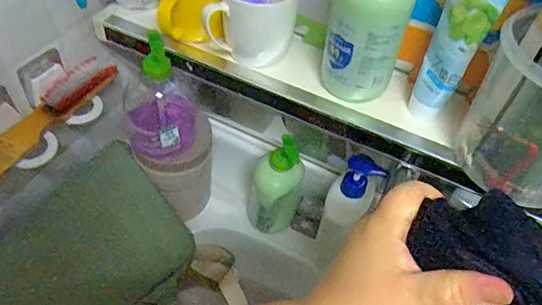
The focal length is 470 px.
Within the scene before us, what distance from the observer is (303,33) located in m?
0.541

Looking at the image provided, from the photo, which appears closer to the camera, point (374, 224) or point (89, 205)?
point (374, 224)

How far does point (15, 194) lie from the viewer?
22.89 inches

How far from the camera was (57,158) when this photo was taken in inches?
24.59

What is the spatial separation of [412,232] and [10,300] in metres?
0.418

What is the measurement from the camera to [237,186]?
2.345ft

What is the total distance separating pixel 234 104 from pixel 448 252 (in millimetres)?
581

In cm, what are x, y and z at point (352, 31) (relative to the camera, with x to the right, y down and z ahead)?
(7.3, -10.8, 42.0)

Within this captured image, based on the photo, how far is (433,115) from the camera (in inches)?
18.28

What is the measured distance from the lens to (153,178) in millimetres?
602

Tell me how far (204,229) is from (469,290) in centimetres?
49.2

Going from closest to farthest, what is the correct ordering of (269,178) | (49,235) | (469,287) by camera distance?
(469,287) → (49,235) → (269,178)

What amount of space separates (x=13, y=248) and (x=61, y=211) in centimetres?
6.4

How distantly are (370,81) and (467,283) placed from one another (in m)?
0.239

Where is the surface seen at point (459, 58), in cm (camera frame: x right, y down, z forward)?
(16.5, -8.3, 41.0)

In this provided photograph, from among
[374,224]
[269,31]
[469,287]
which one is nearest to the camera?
[469,287]

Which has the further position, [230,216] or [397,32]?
[230,216]

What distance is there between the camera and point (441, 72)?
0.433 meters

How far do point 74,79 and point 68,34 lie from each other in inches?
2.11

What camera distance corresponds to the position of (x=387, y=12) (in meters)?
0.408

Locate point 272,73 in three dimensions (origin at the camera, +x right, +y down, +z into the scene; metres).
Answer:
(0.001, -0.087, 0.517)

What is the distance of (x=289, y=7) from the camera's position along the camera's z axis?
470mm

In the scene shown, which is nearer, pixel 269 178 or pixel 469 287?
pixel 469 287
